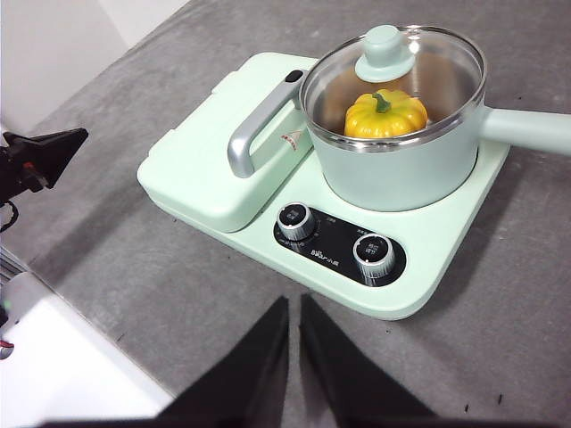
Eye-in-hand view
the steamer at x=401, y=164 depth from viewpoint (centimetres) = 32.4
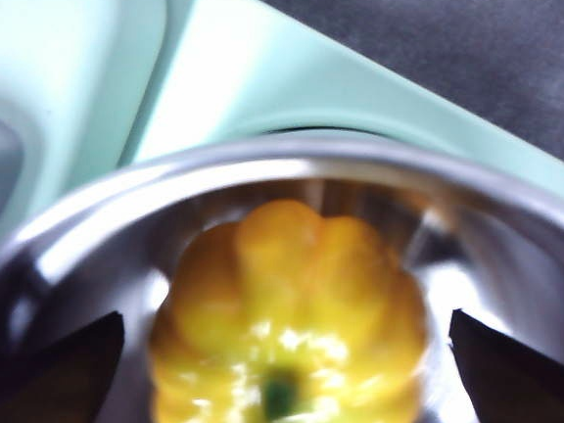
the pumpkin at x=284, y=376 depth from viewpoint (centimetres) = 11.1
